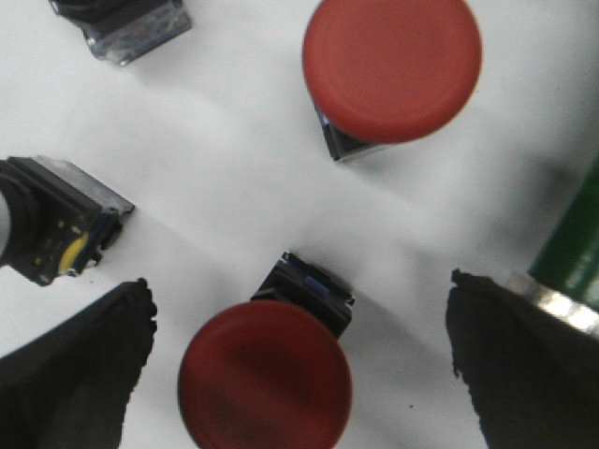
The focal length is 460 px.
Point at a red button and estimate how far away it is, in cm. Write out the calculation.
Location: (265, 375)
Opposite edges: (179, 374), (350, 374)
Size in pixels = 350 - 179 = 171 px
Physical size ≈ 3.8 cm
Distance from the camera = focal length * physical size / size in pixels = 460 * 3.8 / 171 = 10.2 cm
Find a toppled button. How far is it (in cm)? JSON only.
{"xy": [57, 230], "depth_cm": 14.2}
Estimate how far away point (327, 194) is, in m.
0.172
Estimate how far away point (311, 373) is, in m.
0.099
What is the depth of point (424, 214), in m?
0.169
